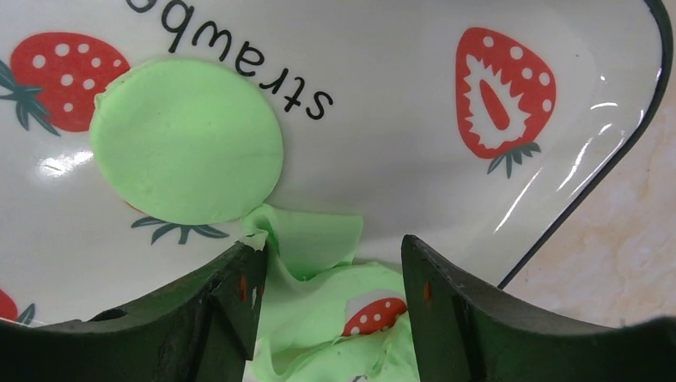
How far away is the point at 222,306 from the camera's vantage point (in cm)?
9.4

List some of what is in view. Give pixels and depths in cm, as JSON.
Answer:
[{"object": "white strawberry plate", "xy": [390, 61], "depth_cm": 14.3}, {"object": "round flat green dumpling wrapper", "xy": [187, 142], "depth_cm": 13.4}]

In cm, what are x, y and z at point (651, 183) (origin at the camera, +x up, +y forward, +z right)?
(0.4, 20.5, 17.7)

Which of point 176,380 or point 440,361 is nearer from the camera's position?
point 176,380

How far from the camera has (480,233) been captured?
0.190 metres

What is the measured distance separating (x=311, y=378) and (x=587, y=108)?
188 millimetres

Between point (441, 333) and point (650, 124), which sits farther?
point (650, 124)

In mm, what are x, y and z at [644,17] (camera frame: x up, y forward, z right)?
(76, 160, 135)

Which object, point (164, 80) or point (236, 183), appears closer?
point (164, 80)

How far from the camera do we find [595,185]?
0.197 m

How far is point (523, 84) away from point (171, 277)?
175 millimetres

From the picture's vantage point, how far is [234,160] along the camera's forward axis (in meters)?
0.141

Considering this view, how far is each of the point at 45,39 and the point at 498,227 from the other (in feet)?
0.664

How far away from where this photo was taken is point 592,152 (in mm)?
185

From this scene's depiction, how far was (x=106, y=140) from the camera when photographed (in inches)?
4.90

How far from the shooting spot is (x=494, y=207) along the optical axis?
0.604ft

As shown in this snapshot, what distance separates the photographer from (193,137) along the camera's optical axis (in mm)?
134

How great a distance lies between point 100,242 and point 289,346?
9.6 cm
